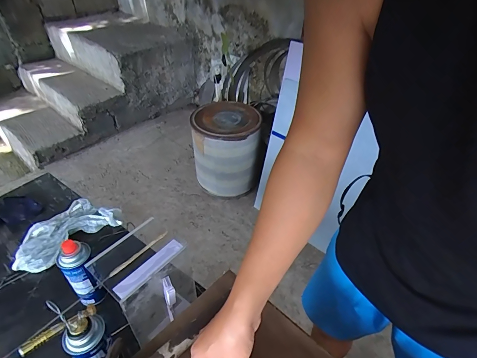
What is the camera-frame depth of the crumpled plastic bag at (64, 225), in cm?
85.0
